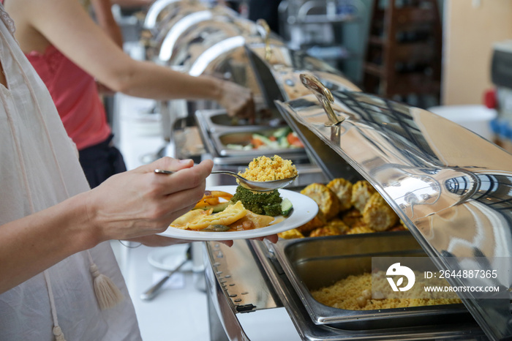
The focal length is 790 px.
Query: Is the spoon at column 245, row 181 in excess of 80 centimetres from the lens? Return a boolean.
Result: True
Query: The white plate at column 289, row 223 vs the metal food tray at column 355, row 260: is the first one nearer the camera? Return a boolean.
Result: True
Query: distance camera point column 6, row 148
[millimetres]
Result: Approx. 1089 millimetres.
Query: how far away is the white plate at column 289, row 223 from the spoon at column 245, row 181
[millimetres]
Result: Approx. 88 millimetres.
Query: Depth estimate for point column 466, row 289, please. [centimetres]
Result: Approx. 93.5 centimetres.
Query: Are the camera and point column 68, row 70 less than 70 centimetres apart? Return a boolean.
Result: False
